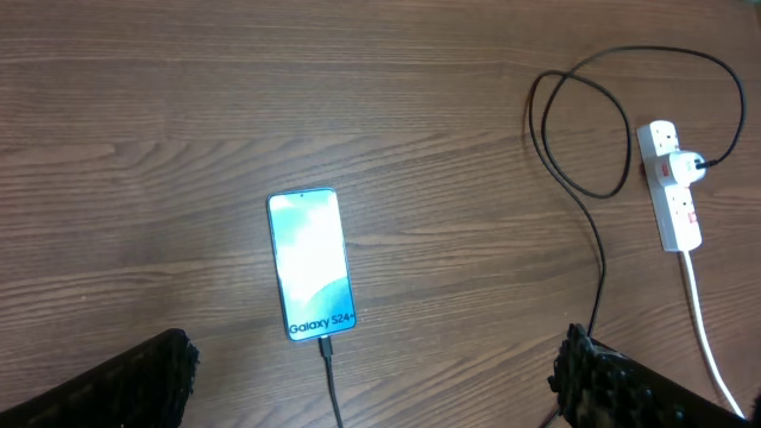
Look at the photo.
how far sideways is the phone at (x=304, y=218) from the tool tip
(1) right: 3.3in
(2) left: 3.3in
(2)

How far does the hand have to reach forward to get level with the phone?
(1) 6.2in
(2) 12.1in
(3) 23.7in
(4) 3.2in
(2)

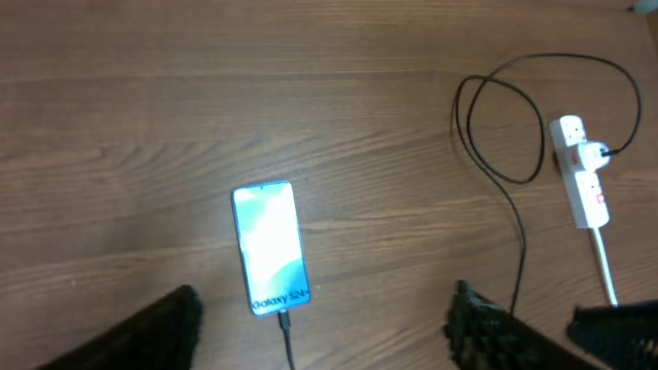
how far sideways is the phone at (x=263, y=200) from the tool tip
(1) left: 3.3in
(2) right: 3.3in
(1)

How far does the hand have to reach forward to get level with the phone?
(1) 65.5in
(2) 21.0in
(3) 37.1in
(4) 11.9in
(4)

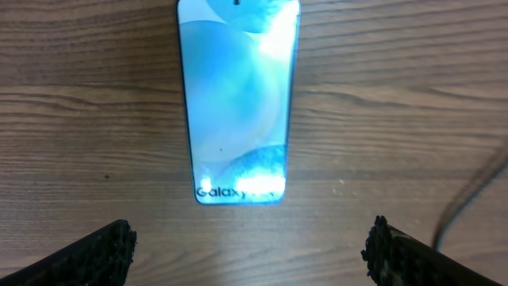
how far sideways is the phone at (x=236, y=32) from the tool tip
left: 0.4in

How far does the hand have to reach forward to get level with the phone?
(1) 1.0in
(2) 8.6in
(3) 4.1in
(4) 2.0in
(3)

